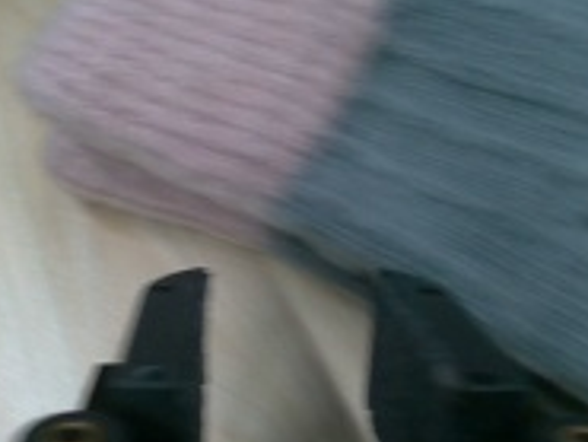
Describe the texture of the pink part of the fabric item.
ribbed, knit-like
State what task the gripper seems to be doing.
reaching to grasp a fabric item
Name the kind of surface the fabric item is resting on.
pale, wood-like surface
Relative to the camera, is the spot at pixel [573, 87] nearer than the spot at pixel [58, 379]?
No
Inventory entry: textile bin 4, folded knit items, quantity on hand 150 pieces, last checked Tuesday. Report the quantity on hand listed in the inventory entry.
The entry lists 150 pieces on hand.
Where along the depth axis is the spot located at [503, 96], counting from the camera? I need it in cm. No need to be exact.
15 cm
Work out how far the spot at pixel [160, 189] is from the camera's viewpoint. I need it in cm. No need to be exact.
15 cm
